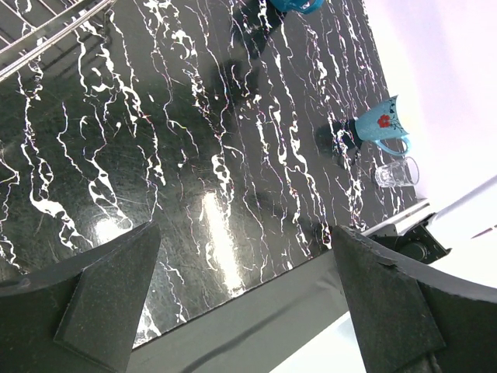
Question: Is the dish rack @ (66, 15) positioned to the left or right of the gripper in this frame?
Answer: left

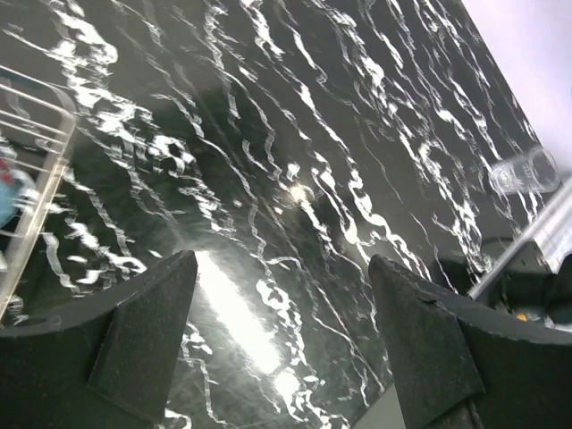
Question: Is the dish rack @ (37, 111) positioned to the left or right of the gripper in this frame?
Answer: left

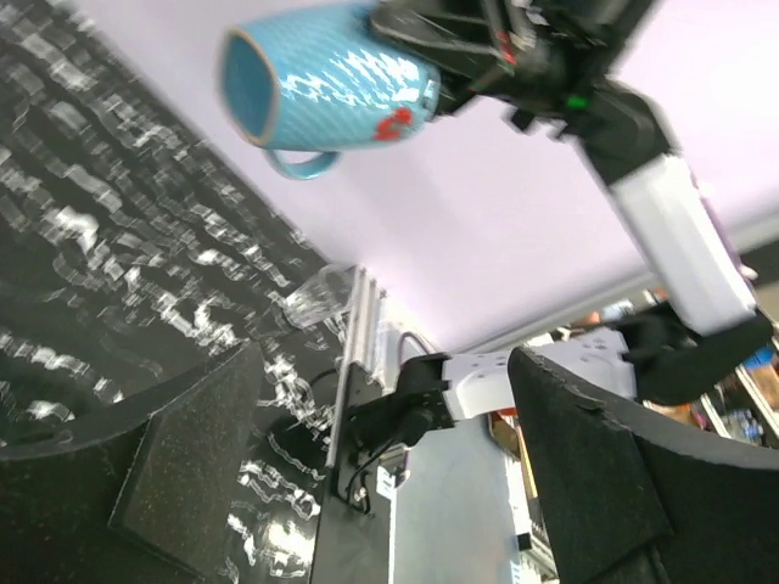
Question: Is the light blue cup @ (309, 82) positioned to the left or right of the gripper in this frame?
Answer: left

